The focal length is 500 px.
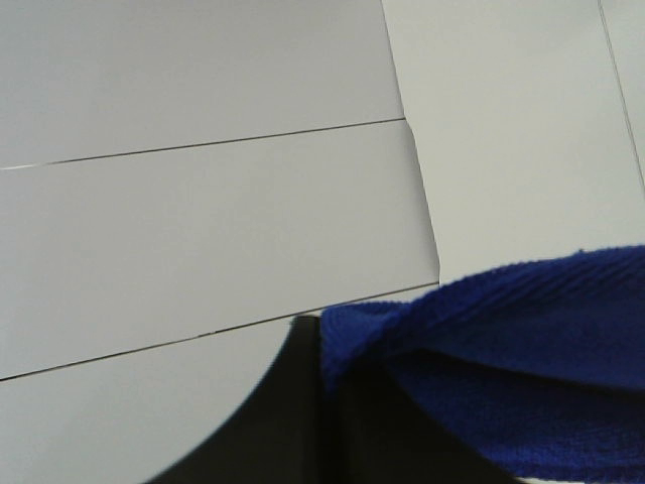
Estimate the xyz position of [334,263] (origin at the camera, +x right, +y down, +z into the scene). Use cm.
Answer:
(3.0, 9.7, 110.7)

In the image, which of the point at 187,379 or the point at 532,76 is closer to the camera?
the point at 532,76

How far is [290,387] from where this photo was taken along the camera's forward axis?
0.278ft

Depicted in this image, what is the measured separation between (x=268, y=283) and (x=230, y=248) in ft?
0.37

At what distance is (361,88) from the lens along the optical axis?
3.764 feet

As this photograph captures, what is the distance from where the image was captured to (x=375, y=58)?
115.9cm

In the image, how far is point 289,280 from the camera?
108.4 cm

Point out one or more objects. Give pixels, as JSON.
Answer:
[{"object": "towel", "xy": [504, 353]}]

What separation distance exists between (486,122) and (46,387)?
961 mm

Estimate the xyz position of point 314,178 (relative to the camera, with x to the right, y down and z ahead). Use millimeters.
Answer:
(-13, -92, 1112)

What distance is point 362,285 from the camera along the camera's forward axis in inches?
43.96

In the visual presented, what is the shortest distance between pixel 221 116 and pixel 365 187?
0.35 meters

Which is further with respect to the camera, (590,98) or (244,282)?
(244,282)

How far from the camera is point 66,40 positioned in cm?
102.8

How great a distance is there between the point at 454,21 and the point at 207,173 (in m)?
0.58

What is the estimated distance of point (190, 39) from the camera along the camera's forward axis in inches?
42.51

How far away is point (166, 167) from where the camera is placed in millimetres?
1049
